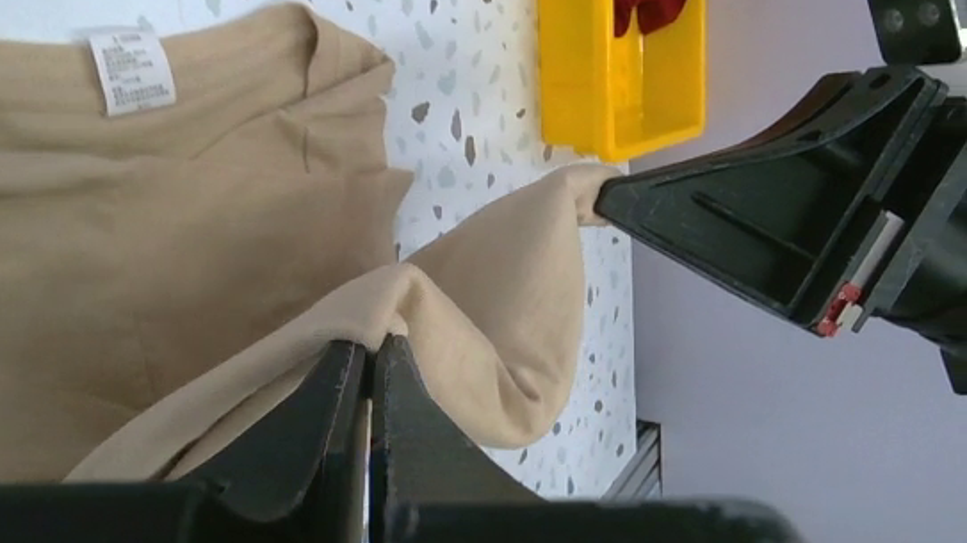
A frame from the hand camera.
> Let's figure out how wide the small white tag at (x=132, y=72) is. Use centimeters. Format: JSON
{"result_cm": 2.9}
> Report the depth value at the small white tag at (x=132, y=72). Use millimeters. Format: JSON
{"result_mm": 275}
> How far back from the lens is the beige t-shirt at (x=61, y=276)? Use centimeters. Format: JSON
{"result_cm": 25.9}
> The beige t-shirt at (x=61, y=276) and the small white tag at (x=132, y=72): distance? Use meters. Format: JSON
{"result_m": 0.084}
